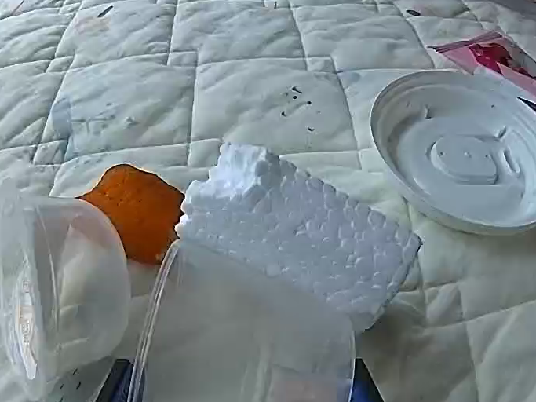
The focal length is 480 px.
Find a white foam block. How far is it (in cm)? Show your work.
Pixel: (264, 213)
Edge pixels: (199, 180), (400, 286)
Size in pixels = √((400 − 199)² + (286 − 180)²) = 227 px
Real size ≈ 6.0 cm
Distance from the camera = focal length × real size ÷ size in pixels = 480 × 6.0 ÷ 227 = 12.7 cm
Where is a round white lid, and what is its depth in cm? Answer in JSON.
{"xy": [461, 145], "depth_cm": 20.6}
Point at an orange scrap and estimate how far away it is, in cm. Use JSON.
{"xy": [142, 206], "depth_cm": 17.5}
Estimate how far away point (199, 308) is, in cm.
13.5
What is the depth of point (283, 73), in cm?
24.7
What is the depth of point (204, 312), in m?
0.136
